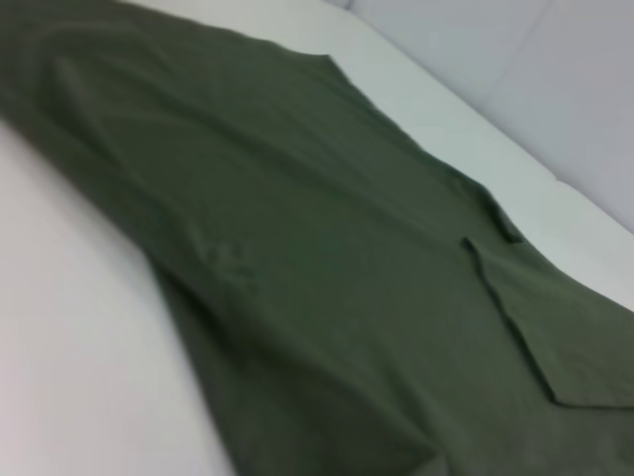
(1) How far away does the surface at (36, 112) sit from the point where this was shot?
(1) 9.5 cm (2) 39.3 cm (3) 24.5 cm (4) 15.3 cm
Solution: (2)
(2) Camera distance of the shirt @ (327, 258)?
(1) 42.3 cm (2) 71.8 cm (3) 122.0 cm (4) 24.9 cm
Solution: (1)
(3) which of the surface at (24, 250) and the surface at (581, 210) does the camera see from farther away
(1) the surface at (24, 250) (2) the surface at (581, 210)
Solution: (2)
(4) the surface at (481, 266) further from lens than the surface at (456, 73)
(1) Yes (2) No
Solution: (2)
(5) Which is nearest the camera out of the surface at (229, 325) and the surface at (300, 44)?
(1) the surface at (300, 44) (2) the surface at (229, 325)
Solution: (2)
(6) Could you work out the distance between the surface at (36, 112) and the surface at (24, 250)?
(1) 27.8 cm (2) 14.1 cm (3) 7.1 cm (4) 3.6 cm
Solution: (2)
